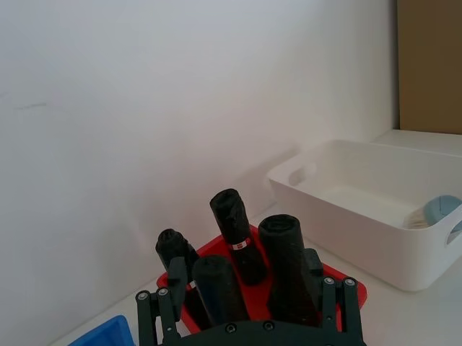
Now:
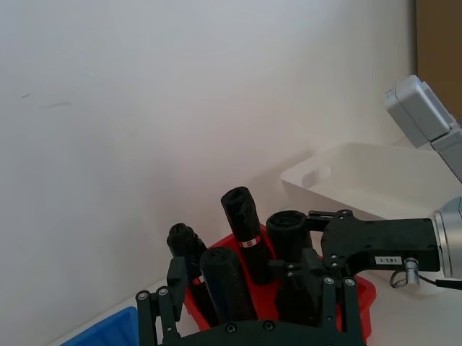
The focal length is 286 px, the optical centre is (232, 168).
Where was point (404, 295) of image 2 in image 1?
[391, 290]
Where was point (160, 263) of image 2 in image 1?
[147, 267]
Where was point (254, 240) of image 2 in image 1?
[244, 242]
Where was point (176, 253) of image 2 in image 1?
[166, 260]
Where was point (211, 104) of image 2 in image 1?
[195, 103]
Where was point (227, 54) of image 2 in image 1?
[211, 52]
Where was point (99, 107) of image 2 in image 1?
[79, 108]
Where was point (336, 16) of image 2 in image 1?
[319, 13]
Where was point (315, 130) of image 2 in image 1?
[300, 127]
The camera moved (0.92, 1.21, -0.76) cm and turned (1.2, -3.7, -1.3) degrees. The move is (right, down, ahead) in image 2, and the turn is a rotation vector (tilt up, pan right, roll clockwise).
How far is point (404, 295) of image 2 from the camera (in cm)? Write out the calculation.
Same point in image 1: (391, 290)
Lens distortion: small
Corrected for the turn = (391, 290) rotated by (-1.2, 3.7, 1.3) degrees = (415, 306)
Disparity in x = 415 - 404 = 11 px
Pixels from centre = 415 - 232 = 183 px
Depth = (focal length · move right - pixels from centre · move ahead) / disparity = (286 · 0.92 - 183 · (-0.76)) / 11 = (263.12 - (-139.08)) / 11 = 402.2 / 11 = 36.6 cm
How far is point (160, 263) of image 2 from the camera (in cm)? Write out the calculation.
Same point in image 1: (147, 267)
Lens distortion: small
Corrected for the turn = (147, 267) rotated by (-1.2, 3.7, 1.3) degrees = (164, 270)
Disparity in y = 270 - 263 = 7 px, too small to triangulate
Depth by eye ≈ 53.6 cm
